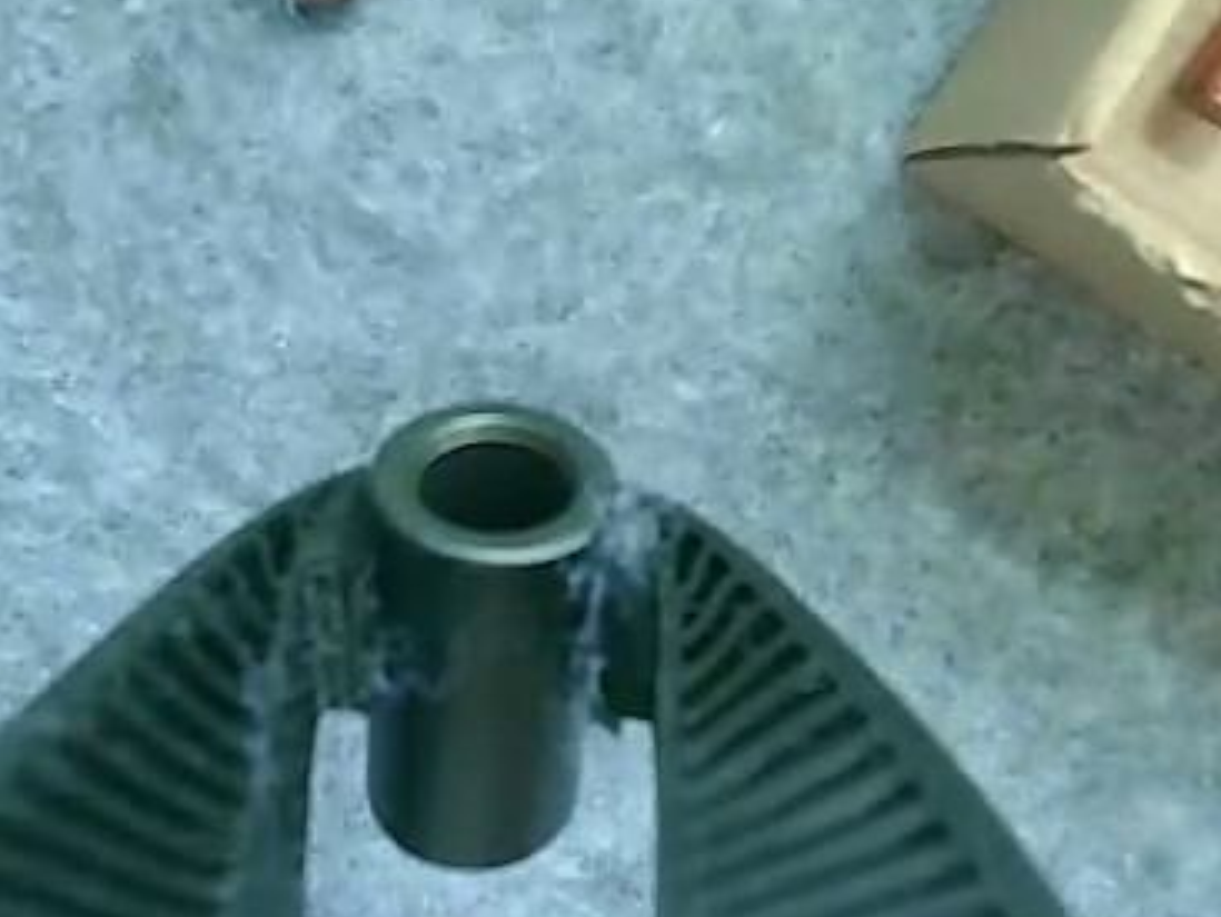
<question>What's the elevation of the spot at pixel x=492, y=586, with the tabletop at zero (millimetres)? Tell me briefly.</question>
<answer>It's 74 millimetres up.</answer>
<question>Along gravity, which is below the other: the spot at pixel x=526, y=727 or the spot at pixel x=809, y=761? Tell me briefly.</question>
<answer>The spot at pixel x=526, y=727 is lower.</answer>
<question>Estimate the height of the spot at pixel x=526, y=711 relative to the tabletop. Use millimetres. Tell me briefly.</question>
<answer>Its height is 68 millimetres.</answer>
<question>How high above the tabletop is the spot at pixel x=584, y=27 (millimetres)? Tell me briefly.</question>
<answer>Its height is 0 millimetres.</answer>
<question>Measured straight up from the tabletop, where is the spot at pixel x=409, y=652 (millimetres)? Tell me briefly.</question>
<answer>Its height is 69 millimetres.</answer>
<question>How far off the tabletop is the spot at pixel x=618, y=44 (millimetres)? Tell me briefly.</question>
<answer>It's 0 millimetres up.</answer>
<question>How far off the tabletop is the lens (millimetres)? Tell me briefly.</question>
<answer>The camera is at 186 millimetres.</answer>
